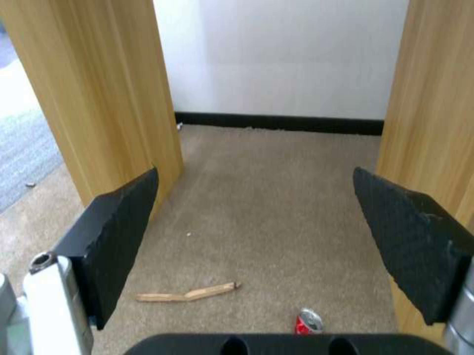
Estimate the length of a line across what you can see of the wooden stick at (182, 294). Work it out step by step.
Physical size ≈ 23.8 cm
Edges: (139, 300), (237, 288)
Apparent size = √((237 - 139)² + (300 - 288)²) = 99 px
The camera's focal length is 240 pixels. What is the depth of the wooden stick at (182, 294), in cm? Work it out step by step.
Depth = focal length · physical size / apparent size = 240 · 23.8 / 99 = 57.7 cm
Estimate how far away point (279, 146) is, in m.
0.949
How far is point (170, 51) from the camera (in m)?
1.045
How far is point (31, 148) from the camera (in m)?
1.199
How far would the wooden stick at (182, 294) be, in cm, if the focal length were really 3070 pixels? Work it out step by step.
Depth = focal length · physical size / apparent size = 3070 · 23.8 / 99 = 738.0 cm
